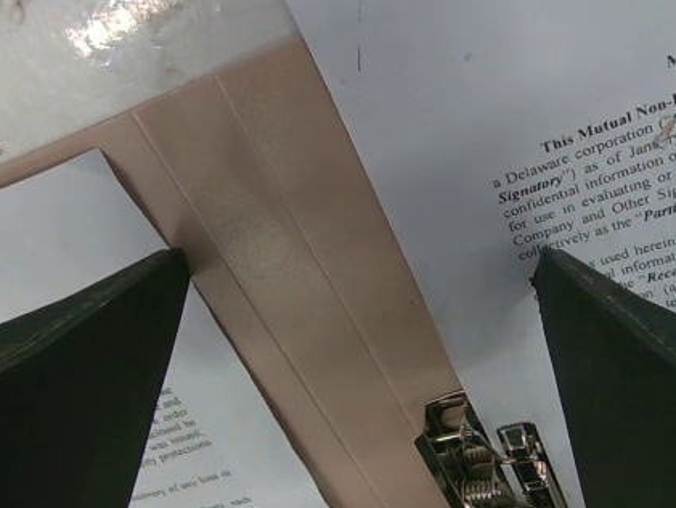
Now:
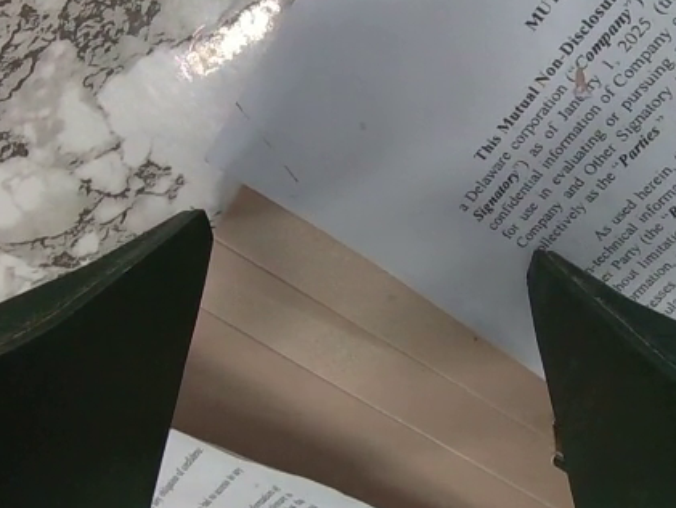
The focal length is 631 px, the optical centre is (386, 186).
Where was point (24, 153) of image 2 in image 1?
out of view
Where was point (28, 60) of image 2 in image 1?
out of view
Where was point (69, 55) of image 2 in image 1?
out of view
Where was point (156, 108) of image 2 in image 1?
out of view
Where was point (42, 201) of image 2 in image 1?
out of view
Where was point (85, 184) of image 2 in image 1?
out of view
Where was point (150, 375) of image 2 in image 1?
on the gripper
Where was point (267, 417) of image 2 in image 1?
hidden
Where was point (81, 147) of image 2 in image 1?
out of view
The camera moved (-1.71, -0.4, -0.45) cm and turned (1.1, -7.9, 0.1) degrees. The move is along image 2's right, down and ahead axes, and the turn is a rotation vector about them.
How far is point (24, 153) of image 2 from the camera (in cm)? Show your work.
Same point in image 1: out of view, so can't triangulate
Depth by eye ≈ 16.0 cm
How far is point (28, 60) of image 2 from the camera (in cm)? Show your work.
Same point in image 1: out of view, so can't triangulate
Depth by eye ≈ 14.9 cm
